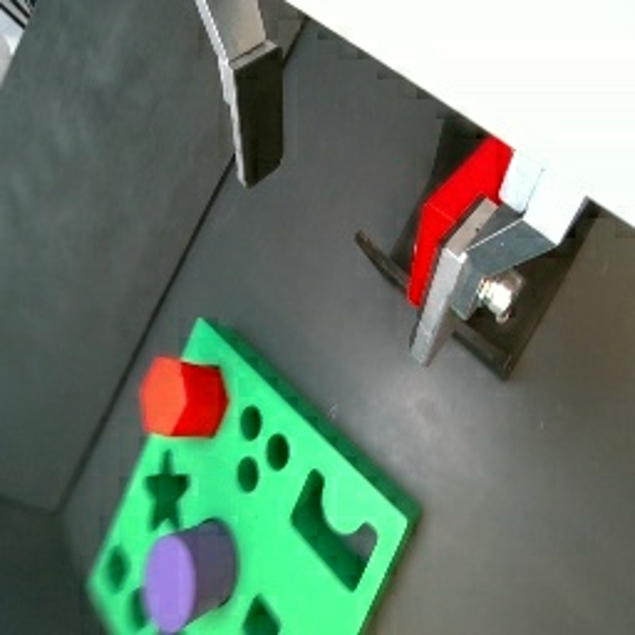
- camera-to-surface at (x=390, y=507) distance: 26.8 cm.
- camera depth of the surface at (x=63, y=147): 39.7 cm.
- the surface at (x=16, y=207) range from camera: 40.0 cm.
- the surface at (x=40, y=207) z-depth: 40.5 cm.
- the surface at (x=187, y=328) depth value: 44.0 cm.
- range the surface at (x=122, y=338) to the surface at (x=187, y=328): 8.3 cm.
- range to the surface at (x=122, y=338): 45.6 cm.
- sensor-to-surface at (x=398, y=331) distance: 33.4 cm.
